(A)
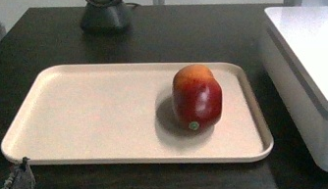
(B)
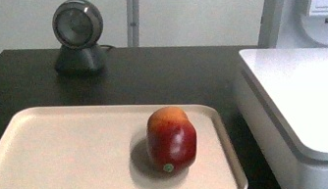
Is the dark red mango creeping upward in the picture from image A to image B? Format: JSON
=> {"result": "no"}
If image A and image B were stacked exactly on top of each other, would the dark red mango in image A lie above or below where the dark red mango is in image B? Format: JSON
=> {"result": "above"}
